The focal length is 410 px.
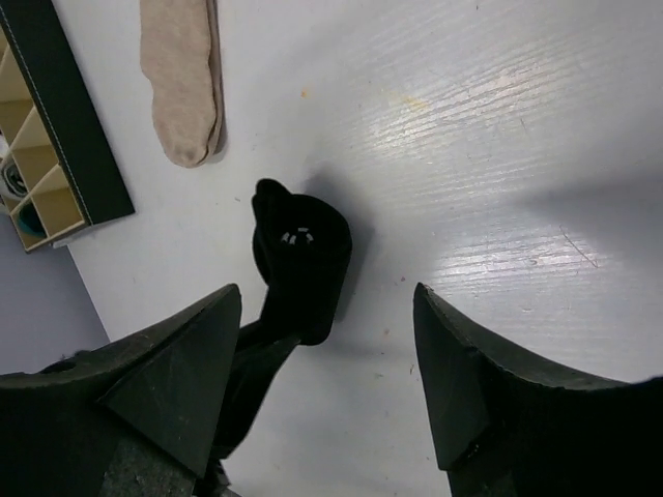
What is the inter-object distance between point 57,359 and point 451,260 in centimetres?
70.1

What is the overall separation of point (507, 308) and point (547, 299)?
20 mm

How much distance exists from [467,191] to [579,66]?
65 millimetres

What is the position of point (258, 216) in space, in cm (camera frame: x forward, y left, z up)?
(22.4, 4.5, 1.6)

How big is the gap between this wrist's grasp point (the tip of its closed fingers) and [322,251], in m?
0.077

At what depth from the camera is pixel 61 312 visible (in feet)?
2.174

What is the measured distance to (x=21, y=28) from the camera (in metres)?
0.373

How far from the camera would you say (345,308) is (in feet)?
0.890

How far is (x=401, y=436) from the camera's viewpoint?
0.913 feet

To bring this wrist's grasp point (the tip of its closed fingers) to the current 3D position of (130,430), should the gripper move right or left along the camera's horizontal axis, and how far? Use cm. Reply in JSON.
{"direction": "left", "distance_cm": 3.3}

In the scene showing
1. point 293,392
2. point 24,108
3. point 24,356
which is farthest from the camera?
point 24,356

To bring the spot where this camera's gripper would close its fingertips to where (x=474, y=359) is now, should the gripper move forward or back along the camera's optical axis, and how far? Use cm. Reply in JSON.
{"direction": "back", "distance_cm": 6.7}

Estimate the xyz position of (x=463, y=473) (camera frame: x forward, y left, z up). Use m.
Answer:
(0.087, -0.027, -0.049)

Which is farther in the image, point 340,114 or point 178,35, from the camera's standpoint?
point 178,35

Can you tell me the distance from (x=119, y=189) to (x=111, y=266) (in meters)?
0.164

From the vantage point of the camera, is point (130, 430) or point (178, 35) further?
point (178, 35)

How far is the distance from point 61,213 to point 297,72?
45.5 centimetres

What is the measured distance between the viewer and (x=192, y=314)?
0.112 m

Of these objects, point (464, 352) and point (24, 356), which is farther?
point (24, 356)

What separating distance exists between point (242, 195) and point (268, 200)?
0.088m

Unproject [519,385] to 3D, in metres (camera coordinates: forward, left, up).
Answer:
(0.062, -0.028, -0.021)

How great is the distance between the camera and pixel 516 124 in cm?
16.6

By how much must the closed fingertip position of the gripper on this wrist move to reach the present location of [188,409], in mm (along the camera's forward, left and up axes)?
(-49, 32, -22)

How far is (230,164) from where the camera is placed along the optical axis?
299 mm

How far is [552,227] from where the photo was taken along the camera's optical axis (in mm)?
171

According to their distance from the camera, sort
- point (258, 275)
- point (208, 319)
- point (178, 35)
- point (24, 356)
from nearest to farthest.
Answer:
point (208, 319) → point (178, 35) → point (258, 275) → point (24, 356)

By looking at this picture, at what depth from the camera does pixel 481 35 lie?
163 mm
